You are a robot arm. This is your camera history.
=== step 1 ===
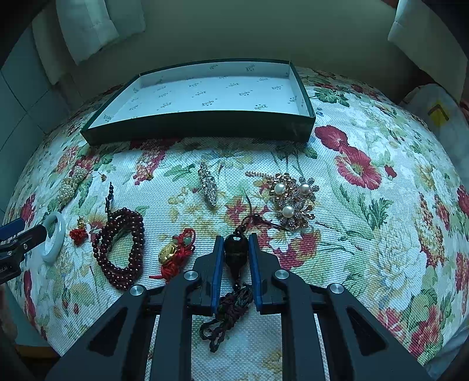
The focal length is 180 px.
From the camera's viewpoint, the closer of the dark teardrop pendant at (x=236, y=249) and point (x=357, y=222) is the dark teardrop pendant at (x=236, y=249).
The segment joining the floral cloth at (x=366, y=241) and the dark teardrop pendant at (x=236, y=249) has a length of 4 inches.
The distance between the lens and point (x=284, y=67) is 11 inches.
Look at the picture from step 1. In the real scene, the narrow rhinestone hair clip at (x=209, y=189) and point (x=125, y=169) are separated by 5 inches, point to point.
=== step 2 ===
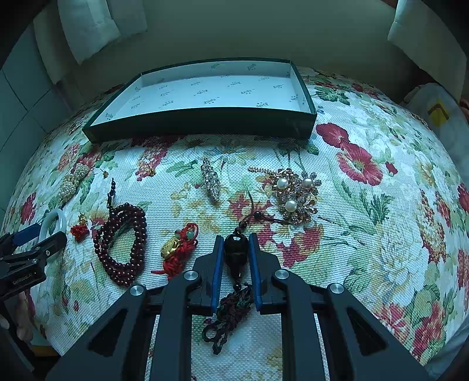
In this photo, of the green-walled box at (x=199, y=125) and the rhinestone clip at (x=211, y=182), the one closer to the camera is the rhinestone clip.
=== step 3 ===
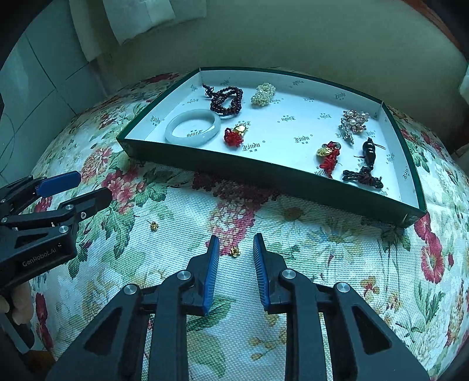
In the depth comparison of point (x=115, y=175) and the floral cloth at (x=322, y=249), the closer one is the floral cloth at (x=322, y=249).
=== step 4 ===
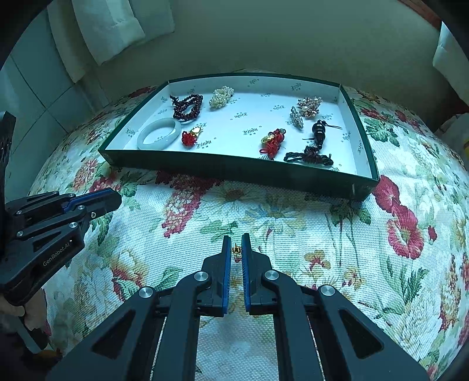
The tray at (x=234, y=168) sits 6 inches from the camera.
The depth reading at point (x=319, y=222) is 6 inches.
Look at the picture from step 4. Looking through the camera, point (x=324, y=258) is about 5 inches away.
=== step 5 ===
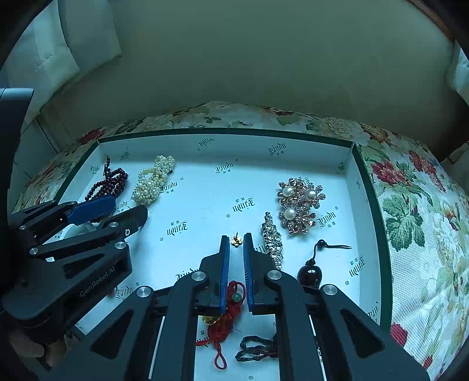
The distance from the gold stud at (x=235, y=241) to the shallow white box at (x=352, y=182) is 5 inches.
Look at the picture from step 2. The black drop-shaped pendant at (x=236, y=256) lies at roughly 4 inches from the camera.
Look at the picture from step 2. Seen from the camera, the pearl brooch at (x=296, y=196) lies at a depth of 5 inches.
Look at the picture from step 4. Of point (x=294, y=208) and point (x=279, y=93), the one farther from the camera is point (x=279, y=93).
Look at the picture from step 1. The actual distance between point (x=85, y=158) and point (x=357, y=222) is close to 14 inches.
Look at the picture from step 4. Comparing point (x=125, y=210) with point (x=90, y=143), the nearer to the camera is point (x=125, y=210).
